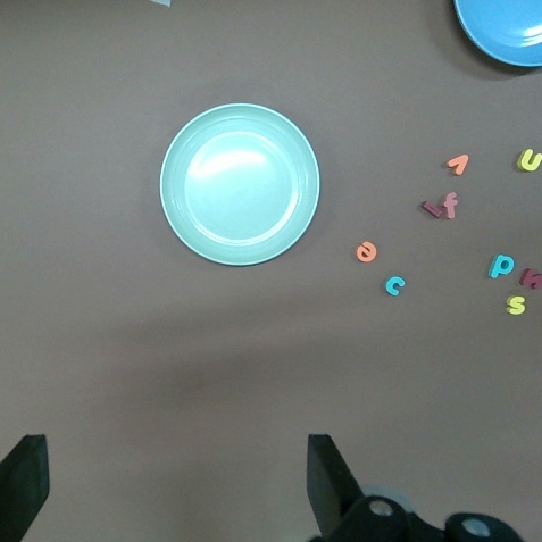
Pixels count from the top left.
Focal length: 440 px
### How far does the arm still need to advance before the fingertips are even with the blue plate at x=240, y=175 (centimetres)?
41 cm.

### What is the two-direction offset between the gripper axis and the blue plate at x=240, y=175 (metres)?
Right by 0.05 m / up by 0.16 m.

